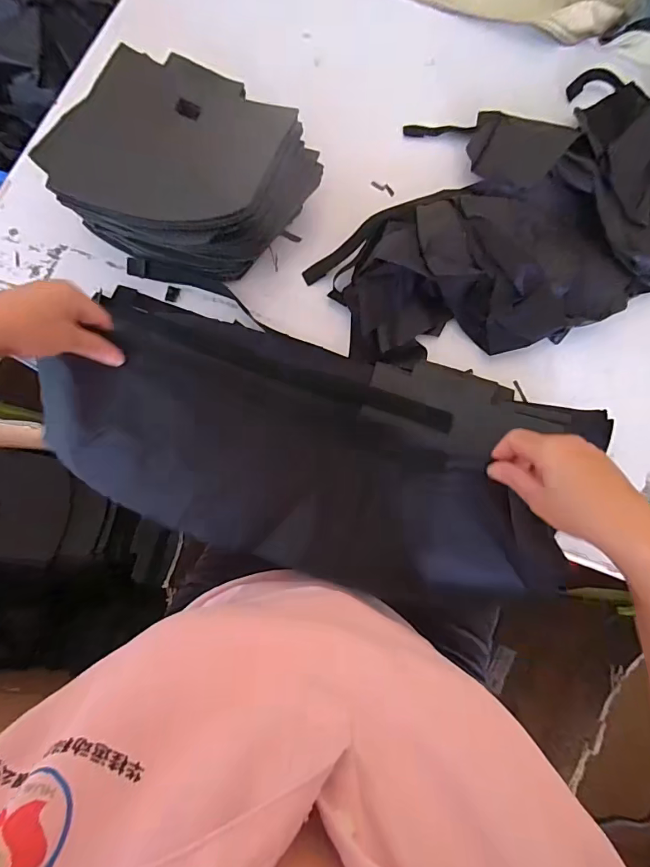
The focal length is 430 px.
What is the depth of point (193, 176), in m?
0.451
